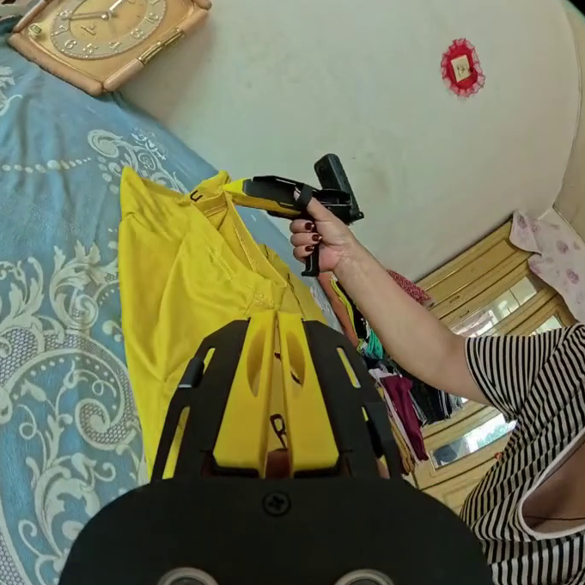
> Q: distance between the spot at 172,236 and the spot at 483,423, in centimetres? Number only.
214.5
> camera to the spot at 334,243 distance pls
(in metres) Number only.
0.335
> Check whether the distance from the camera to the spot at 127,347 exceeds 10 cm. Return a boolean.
true
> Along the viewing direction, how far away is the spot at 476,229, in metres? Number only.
1.639
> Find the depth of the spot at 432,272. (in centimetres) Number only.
194.5
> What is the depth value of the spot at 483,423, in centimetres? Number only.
130.7
